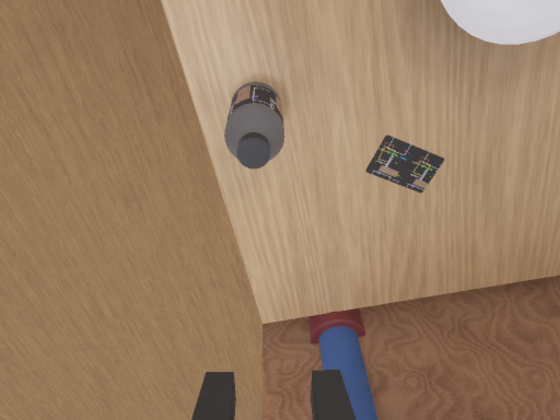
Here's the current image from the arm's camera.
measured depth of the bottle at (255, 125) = 37.4 cm
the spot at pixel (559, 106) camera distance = 48.7 cm
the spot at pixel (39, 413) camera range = 229.1 cm
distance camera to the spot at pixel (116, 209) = 161.3 cm
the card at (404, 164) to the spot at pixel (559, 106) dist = 18.8 cm
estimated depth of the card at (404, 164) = 52.0 cm
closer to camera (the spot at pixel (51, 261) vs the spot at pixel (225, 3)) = The spot at pixel (225, 3)
